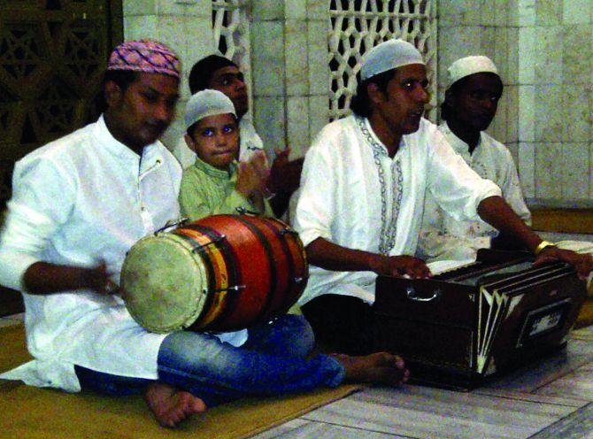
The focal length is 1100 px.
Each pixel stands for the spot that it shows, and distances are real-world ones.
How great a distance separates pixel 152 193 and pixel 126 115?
34cm

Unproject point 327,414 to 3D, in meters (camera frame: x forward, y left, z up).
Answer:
(3.69, -0.11, -0.66)

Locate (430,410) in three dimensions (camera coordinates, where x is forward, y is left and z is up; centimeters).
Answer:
(374, -46, -65)

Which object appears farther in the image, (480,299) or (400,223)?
(400,223)

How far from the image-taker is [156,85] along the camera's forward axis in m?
3.76

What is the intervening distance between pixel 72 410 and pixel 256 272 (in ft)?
2.66

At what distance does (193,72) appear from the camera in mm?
5777

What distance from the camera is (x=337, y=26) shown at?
8055mm

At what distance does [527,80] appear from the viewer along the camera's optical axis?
1005cm

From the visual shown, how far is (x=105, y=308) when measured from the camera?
3.85 m

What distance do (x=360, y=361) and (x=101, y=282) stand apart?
45.2 inches

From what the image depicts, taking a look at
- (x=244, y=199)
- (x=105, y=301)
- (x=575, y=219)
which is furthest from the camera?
(x=575, y=219)

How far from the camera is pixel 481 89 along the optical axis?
18.1 feet

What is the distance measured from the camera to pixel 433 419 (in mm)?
3619

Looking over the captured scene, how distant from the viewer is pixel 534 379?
412 cm

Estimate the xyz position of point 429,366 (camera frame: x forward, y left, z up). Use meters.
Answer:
(4.04, -0.49, -0.54)

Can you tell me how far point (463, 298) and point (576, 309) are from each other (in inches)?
32.3

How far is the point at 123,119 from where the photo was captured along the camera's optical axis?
3801mm

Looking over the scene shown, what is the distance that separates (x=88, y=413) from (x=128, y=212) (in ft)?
2.33

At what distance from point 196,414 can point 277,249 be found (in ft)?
2.08

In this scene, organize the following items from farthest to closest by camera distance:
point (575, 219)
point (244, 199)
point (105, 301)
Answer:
point (575, 219)
point (244, 199)
point (105, 301)

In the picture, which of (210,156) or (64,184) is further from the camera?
(210,156)

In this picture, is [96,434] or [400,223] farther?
[400,223]
